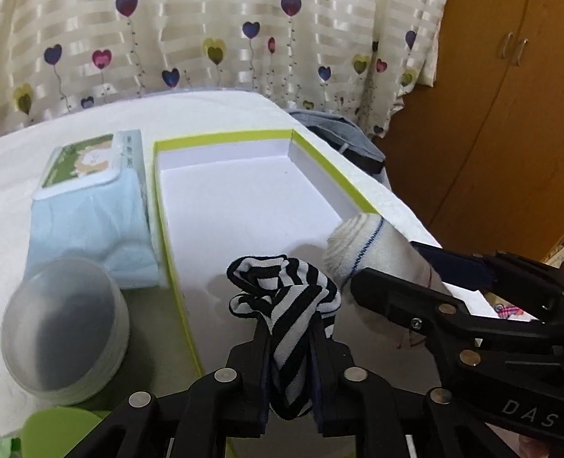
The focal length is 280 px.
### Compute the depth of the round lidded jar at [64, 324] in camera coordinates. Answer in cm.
Close to 8.7 centimeters.

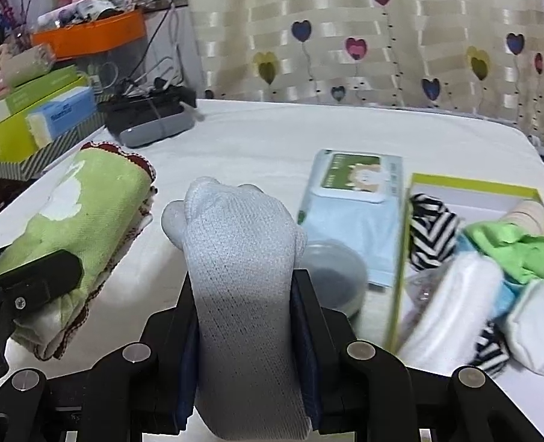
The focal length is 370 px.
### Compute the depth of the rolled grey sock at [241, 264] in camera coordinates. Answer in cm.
Close to 9.7 centimeters.

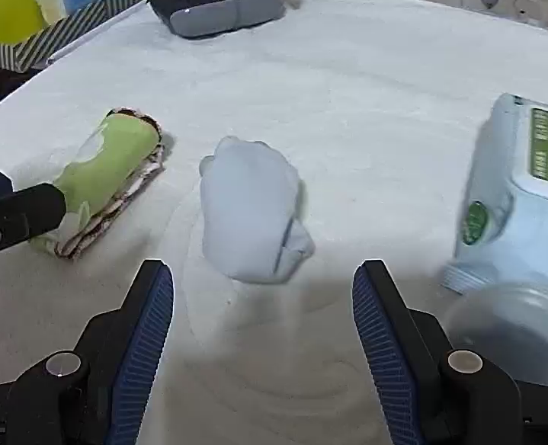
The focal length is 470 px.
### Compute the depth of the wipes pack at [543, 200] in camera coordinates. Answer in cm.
Close to 18.8 centimeters.

